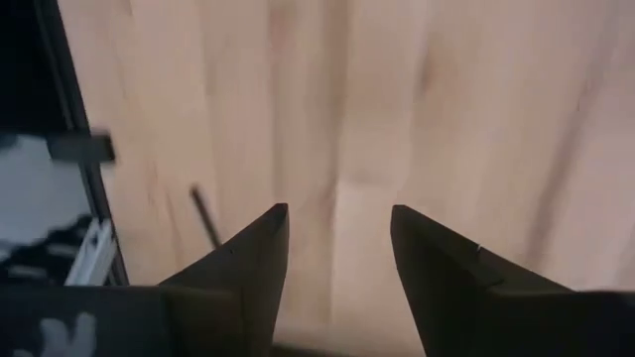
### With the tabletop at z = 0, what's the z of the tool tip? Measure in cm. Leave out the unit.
11.3

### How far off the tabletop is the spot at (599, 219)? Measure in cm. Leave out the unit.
0.0

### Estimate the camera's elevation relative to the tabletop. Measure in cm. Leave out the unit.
20.8

